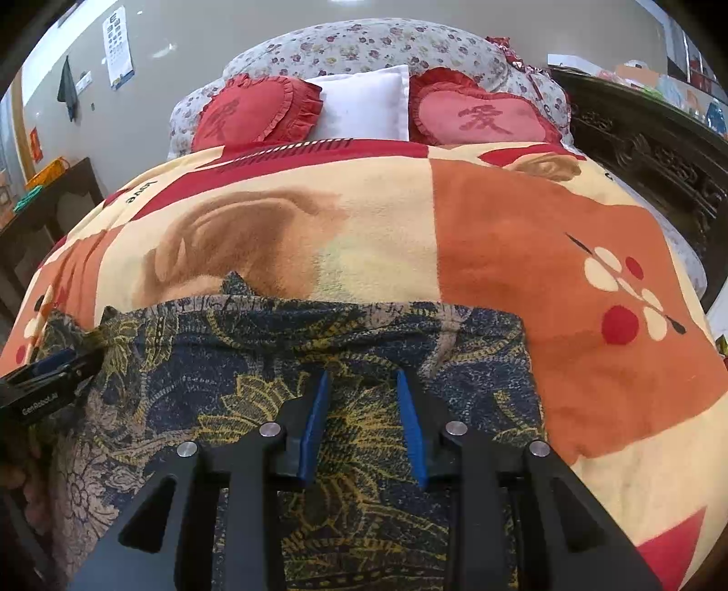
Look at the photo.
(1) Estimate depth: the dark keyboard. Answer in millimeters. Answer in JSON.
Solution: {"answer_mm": null}
(2) Which of these is closer to the viewer: the spot at pixel (510,269) or the spot at pixel (274,436)? Answer in JSON.
Solution: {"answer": "spot at pixel (274,436)"}
(3) Please compare the spot at pixel (308,154) and the spot at pixel (490,293) and say which is nearer to the camera. Answer in JSON.
Solution: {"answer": "spot at pixel (490,293)"}
(4) Depth reading at the white pillow, in millimeters? Answer in JSON.
Solution: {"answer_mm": 532}
